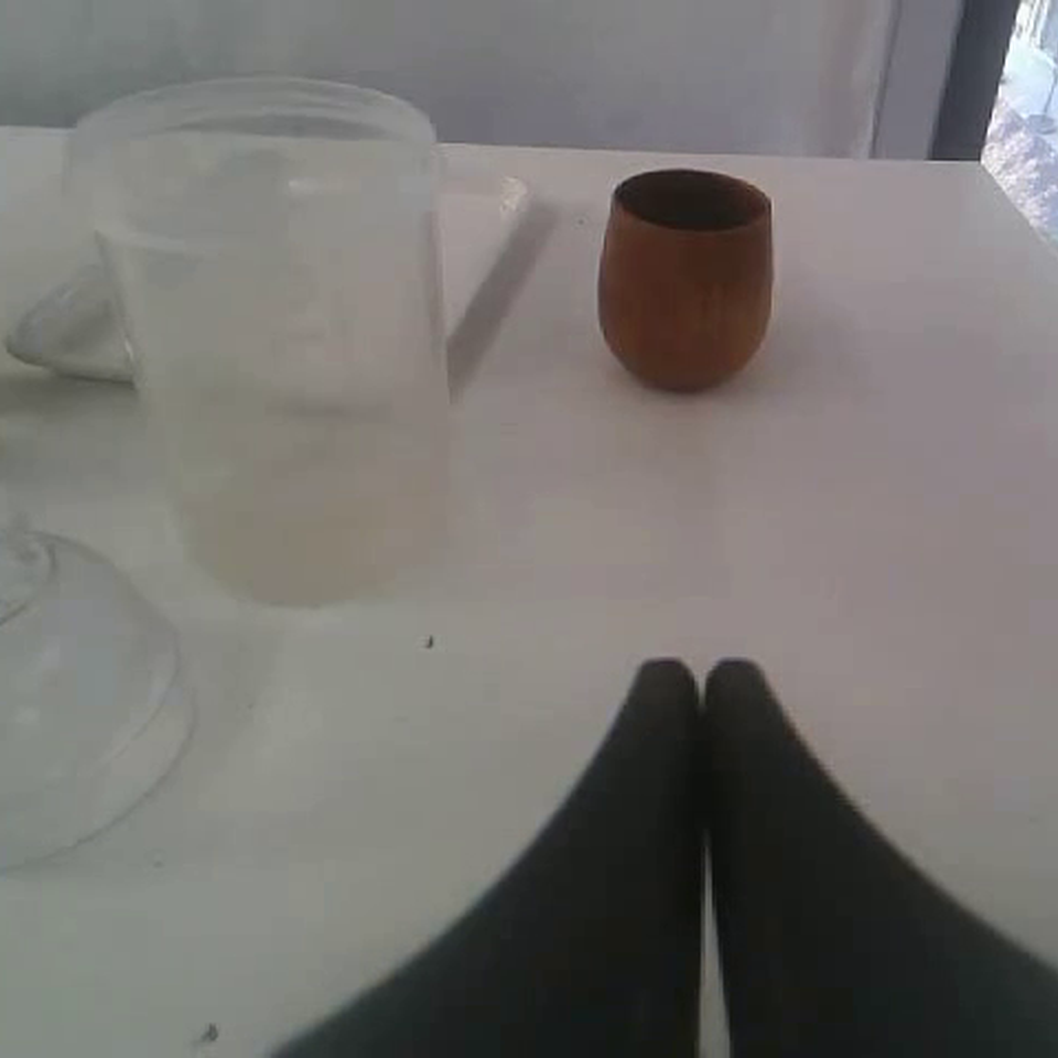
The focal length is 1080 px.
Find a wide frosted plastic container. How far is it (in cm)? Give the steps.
Position in the image: (263, 208)
Endpoints: (130, 348), (441, 332)
Span in the image = √((441 - 130)² + (348 - 332)²) = 311 px
Actual span ≈ 8.3 cm
Distance = focal length × actual span / span in the image = 1080 × 8.3 / 311 = 28.8 cm
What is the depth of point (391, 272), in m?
0.291
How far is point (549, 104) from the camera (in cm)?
73.8
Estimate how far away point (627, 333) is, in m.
0.442
